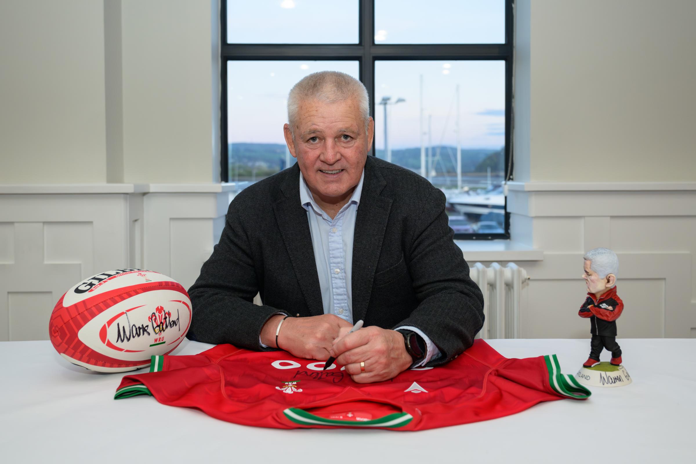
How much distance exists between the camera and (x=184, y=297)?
1.31 m

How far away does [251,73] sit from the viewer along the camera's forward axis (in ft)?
10.6

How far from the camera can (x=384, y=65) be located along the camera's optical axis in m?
3.22

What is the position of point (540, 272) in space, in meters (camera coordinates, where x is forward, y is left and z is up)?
(2.78, -0.94, -0.20)

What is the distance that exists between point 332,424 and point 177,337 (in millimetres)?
556

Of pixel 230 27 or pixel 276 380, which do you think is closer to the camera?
pixel 276 380

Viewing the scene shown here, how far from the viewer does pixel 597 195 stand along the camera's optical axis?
9.00 feet

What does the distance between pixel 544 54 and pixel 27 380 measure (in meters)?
2.61

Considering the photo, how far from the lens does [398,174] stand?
178 cm

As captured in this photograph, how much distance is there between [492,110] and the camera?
3.25 metres

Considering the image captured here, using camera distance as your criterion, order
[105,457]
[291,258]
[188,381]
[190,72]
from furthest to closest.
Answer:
[190,72]
[291,258]
[188,381]
[105,457]

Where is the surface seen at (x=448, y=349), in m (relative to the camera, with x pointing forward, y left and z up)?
(1.23, -0.22, -0.25)

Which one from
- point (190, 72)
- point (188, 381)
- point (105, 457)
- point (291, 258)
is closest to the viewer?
point (105, 457)

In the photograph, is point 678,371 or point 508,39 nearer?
point 678,371

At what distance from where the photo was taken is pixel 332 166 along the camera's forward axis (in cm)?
160

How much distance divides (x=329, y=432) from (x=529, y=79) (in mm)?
2438

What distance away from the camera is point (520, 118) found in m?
3.01

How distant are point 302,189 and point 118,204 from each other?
1173mm

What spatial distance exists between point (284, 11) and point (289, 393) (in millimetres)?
2632

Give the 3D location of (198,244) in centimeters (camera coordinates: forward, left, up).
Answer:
(279, 74, -6)

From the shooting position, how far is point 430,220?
163cm

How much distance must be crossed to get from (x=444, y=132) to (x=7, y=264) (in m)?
2.32
